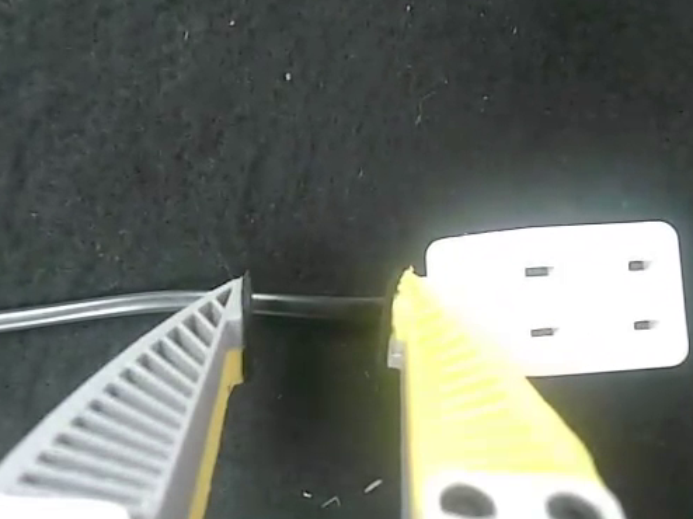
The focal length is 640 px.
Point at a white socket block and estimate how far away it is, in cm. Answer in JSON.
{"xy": [554, 298], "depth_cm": 12.7}
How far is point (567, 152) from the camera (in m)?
0.15
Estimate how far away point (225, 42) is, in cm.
14.8
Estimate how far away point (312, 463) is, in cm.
13.8
